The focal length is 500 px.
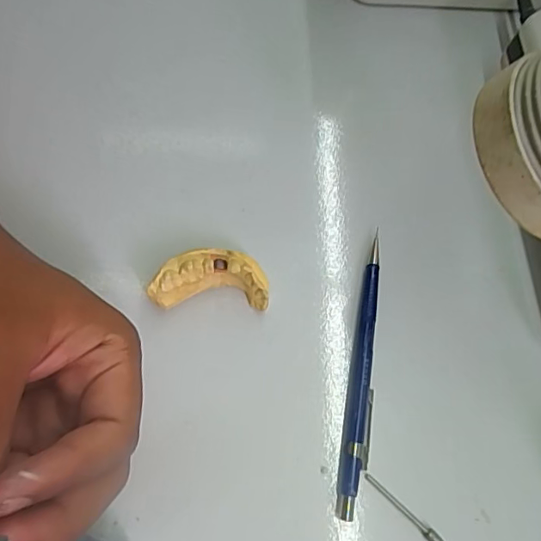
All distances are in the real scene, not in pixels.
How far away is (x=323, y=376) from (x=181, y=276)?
0.280 ft

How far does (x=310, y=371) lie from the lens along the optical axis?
24.7cm

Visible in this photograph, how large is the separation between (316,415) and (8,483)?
13.9cm

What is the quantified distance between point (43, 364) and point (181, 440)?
8.4 centimetres

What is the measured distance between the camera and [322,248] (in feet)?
0.885

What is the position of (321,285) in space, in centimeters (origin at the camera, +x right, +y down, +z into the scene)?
(2.7, 0.8, 26.3)

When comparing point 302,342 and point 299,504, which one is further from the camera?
point 302,342

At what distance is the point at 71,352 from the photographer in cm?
18.0

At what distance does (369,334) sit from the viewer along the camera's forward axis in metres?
0.250

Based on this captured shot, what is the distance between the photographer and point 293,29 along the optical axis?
1.238 ft

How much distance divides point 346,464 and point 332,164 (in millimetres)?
163

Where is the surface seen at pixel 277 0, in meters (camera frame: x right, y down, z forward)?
(0.005, -0.194, 0.361)

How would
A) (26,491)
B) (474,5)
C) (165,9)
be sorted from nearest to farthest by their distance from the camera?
1. (26,491)
2. (474,5)
3. (165,9)

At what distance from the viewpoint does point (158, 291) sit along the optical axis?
0.238m

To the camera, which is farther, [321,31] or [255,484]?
[321,31]

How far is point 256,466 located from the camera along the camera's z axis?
0.233 m

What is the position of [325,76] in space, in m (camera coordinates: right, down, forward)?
(0.044, -0.155, 0.401)

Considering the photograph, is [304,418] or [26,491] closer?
[26,491]

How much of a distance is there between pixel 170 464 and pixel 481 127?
0.625 ft

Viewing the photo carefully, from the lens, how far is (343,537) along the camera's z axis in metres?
0.222

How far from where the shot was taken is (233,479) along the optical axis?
0.232 metres

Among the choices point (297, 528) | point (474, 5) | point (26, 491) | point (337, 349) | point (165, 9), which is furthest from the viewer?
point (165, 9)
